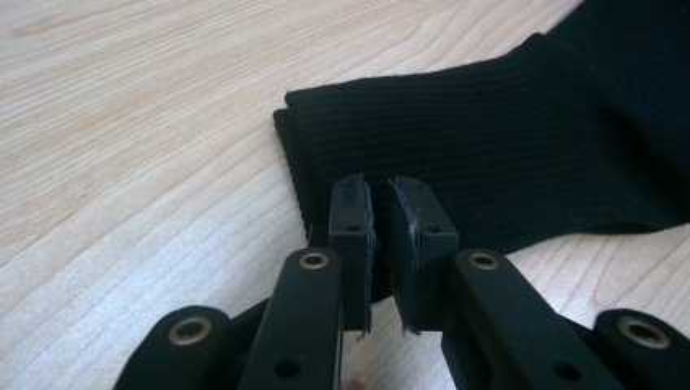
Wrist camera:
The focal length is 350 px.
> I'd like the distance from the camera to the ribbed cuff seen at <503, 138>.
Approximately 5.0 inches.
> How far is the point at <643, 252> from me, looking through this camera?
5.0 inches, roughly.
> What distance separates the ribbed cuff seen at <503, 138> from the point at <648, 238>?
Somewhere around 2.4 inches.
> How far into the scene is the point at <217, 78>, counting from the camera?
5.8 inches or so.
